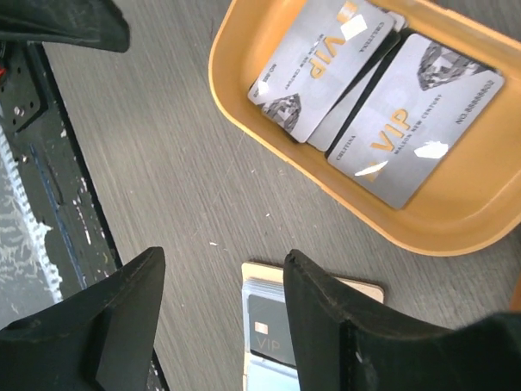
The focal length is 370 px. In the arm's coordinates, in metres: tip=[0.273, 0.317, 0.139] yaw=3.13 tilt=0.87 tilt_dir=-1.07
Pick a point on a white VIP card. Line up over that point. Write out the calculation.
White VIP card: at (338, 30)
Where the gripper would land: (315, 214)
Error right in the picture ≈ 0.016 m
Error up in the picture ≈ 0.114 m
Picture right, in the arm's axes = (cos(yaw), sin(yaw)) = (cos(3.13), sin(3.13)) = (-1.000, 0.012)
Picture up, in the arm's axes = (-sin(yaw), cos(yaw)) = (-0.012, -1.000)
Move = error right × picture right + error up × picture up = 0.016 × (-1.000, 0.012) + 0.114 × (-0.012, -1.000) = (-0.017, -0.114) m
New position = tip + move = (0.273, 0.317) + (-0.017, -0.114) = (0.256, 0.203) m
Distance to move = √((-0.017)² + (-0.114)²) = 0.115 m
Lined up to begin with (within 0.02 m)? 0.115 ≥ 0.02, so no
